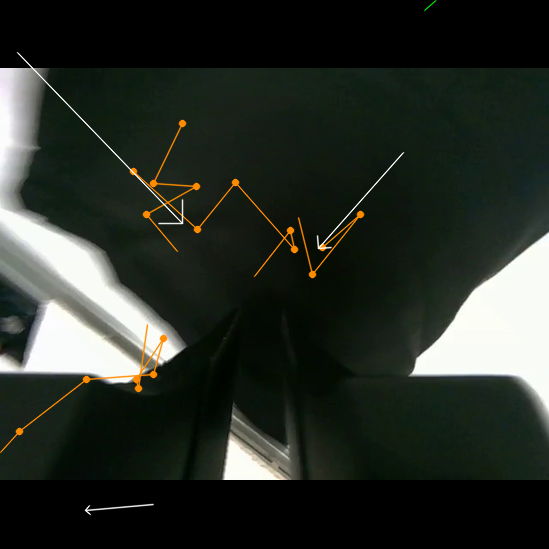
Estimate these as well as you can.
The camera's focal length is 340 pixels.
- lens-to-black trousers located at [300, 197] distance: 17.2 cm.
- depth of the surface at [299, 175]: 16.8 cm.
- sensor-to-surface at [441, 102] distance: 13.9 cm.
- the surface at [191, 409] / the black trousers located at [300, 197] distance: 12.8 cm.
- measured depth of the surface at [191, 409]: 6.8 cm.
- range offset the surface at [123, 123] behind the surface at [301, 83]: 3.7 cm.
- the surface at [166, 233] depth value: 20.4 cm.
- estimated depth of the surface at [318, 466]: 6.0 cm.
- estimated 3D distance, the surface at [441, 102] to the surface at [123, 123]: 16.3 cm.
